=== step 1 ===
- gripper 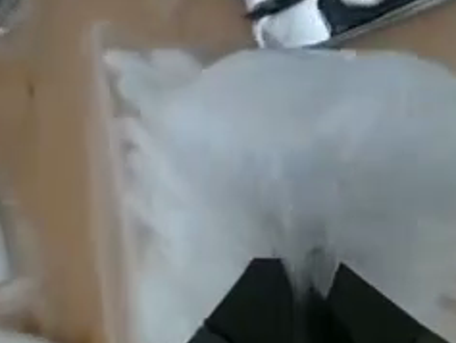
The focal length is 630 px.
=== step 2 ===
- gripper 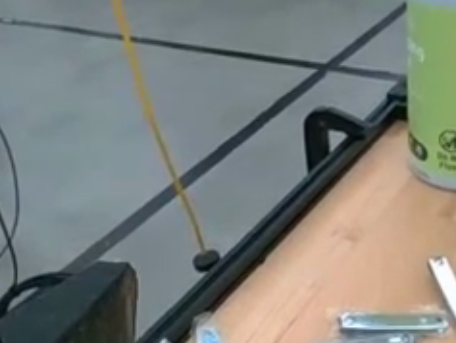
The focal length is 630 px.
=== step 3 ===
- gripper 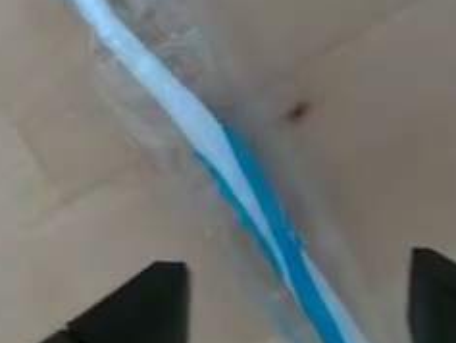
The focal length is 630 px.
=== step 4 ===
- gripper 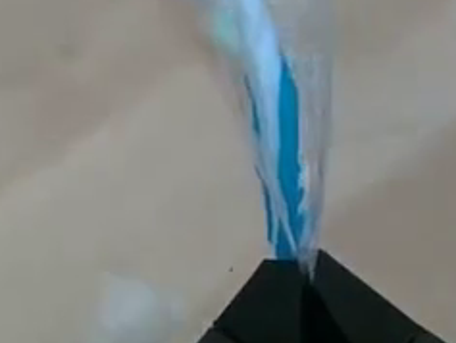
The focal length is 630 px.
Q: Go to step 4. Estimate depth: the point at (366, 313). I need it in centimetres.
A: 8.0 centimetres or so.
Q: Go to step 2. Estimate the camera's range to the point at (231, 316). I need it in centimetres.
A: Approximately 50.3 centimetres.
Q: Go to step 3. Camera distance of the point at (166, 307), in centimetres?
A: Its depth is about 8.4 centimetres.
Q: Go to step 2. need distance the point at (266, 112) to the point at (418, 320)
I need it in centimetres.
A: About 219.6 centimetres, straight-line.
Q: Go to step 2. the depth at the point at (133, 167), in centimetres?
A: Estimated at 242.9 centimetres.
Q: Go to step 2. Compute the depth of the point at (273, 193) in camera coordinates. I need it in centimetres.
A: Maybe 211.6 centimetres.
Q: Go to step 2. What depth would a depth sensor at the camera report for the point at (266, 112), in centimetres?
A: The camera is 262.6 centimetres from the point at (266, 112).
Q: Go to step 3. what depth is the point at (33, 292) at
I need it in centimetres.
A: 13.1 centimetres from the camera.
